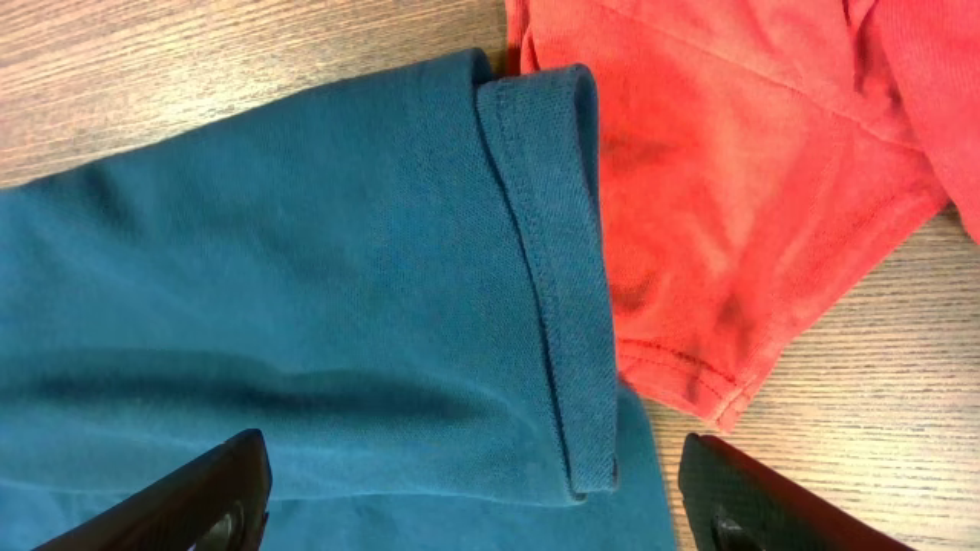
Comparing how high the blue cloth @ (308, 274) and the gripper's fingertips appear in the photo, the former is higher.
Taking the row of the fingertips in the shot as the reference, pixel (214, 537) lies below it.
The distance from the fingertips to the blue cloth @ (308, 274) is 12 cm.
